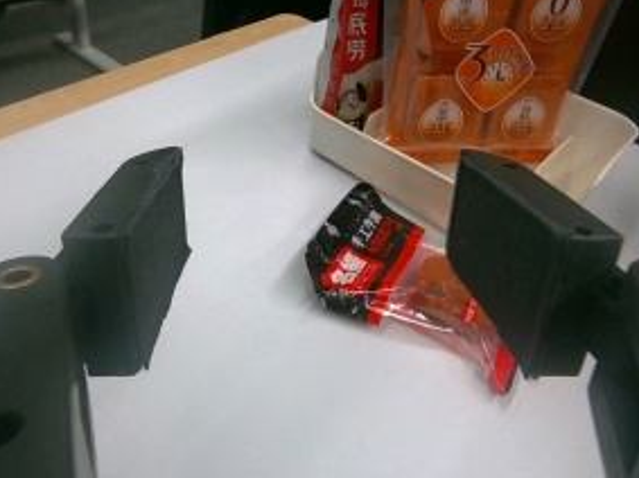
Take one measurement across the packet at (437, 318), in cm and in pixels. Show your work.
Physical span ≈ 15.3 cm
Edges: (324, 226), (511, 379)
Span in the image = √((511 − 324)² + (379 − 226)²) = 242 px
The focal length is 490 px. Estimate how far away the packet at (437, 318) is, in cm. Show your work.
Distance from the camera = focal length × physical span ÷ span in the image = 490 × 15.3 ÷ 242 = 31.0 cm
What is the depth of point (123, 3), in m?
2.283
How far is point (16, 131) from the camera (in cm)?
44.2
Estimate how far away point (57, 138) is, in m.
0.419
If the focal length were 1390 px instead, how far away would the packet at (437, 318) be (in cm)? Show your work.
Distance from the camera = focal length × physical span ÷ span in the image = 1390 × 15.3 ÷ 242 = 87.9 cm
